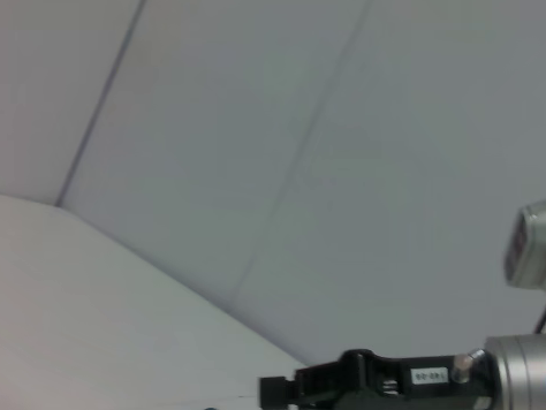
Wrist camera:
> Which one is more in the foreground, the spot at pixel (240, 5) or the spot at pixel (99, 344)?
the spot at pixel (99, 344)
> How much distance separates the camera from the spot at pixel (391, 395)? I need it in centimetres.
roughly 48.3 cm
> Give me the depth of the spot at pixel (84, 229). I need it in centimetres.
roughly 110.0 cm
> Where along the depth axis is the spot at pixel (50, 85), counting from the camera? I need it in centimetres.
roughly 107.9 cm
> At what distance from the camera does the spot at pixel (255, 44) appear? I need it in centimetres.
roughly 104.8 cm
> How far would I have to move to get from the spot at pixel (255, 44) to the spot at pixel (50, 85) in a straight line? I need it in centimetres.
roughly 32.0 cm
